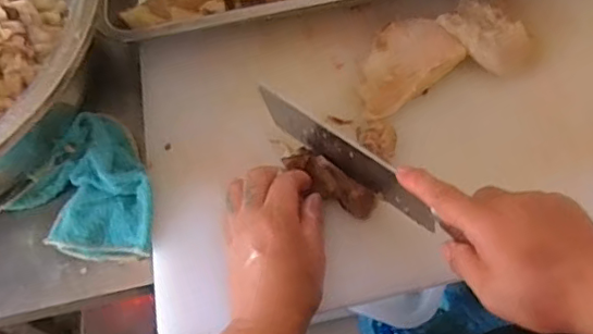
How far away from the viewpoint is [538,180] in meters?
0.53

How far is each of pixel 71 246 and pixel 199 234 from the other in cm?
11.2

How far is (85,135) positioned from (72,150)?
0.060 ft

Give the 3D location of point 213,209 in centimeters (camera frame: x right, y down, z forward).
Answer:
(-7.3, 3.8, 56.8)

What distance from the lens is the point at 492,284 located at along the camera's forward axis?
373 millimetres

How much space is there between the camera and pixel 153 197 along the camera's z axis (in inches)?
22.60

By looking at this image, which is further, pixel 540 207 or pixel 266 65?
pixel 266 65

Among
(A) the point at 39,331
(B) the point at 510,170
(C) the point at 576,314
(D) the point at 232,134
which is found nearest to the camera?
(C) the point at 576,314

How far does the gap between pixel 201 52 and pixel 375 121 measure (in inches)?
7.51

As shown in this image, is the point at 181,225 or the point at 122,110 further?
the point at 122,110

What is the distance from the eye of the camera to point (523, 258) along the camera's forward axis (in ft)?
1.18

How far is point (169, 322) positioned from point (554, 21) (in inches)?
18.63

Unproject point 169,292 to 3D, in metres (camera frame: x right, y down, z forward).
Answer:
(-0.105, 0.106, 0.541)

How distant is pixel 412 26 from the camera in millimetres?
599

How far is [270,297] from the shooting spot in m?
0.46

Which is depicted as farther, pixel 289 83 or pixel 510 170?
pixel 289 83

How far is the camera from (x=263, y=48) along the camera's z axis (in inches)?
24.62

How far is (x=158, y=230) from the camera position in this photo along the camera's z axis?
1.850 ft

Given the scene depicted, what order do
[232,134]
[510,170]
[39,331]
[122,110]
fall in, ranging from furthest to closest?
[39,331]
[122,110]
[232,134]
[510,170]

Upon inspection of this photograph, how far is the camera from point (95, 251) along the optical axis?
1.887ft

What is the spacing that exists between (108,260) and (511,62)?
0.42 m

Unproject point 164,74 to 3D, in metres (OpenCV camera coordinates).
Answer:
(-0.126, -0.091, 0.618)

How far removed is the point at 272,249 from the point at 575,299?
0.22 metres
